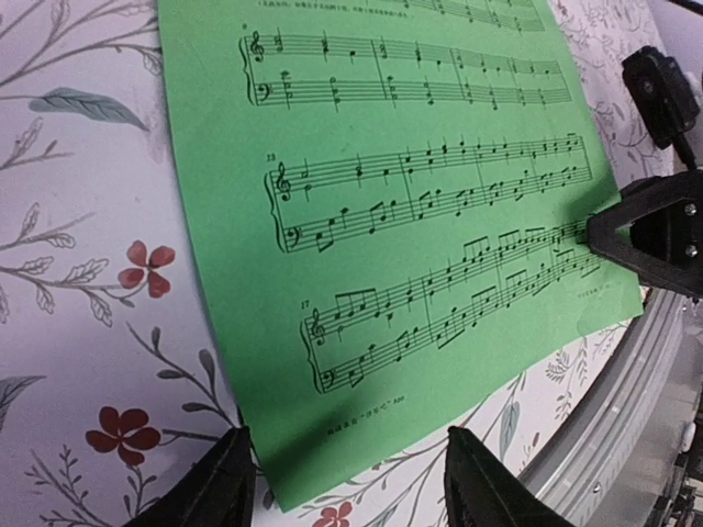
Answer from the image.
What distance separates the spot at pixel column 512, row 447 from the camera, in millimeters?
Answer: 158
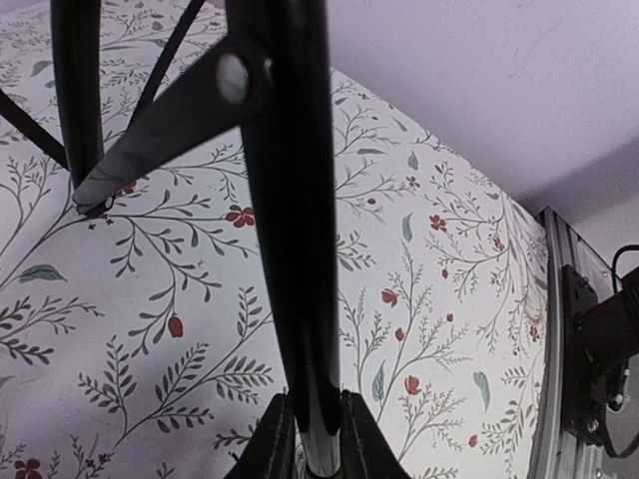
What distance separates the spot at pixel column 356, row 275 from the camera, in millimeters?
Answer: 208
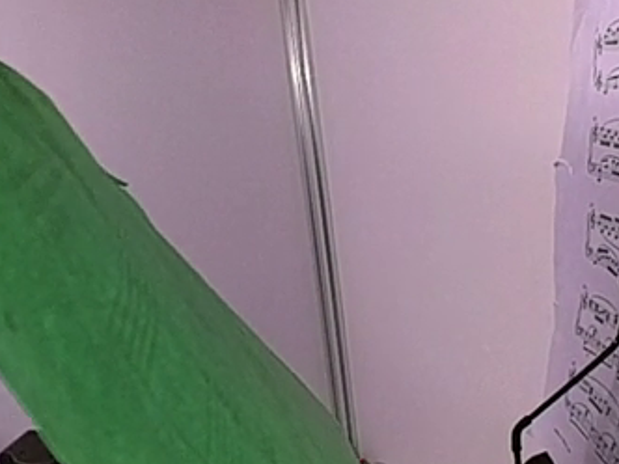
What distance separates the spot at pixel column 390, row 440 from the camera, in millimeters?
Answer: 1108
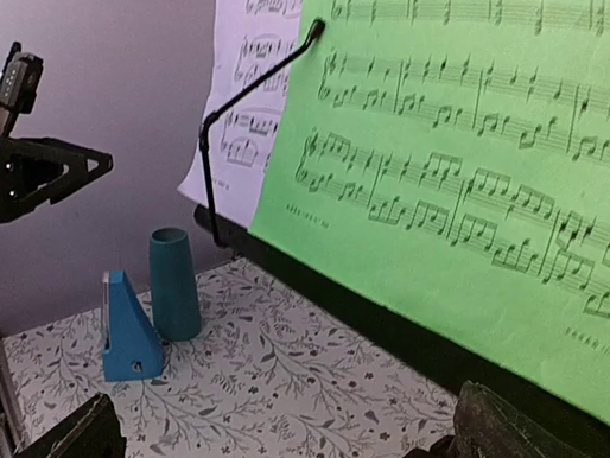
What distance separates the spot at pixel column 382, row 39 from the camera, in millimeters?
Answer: 164
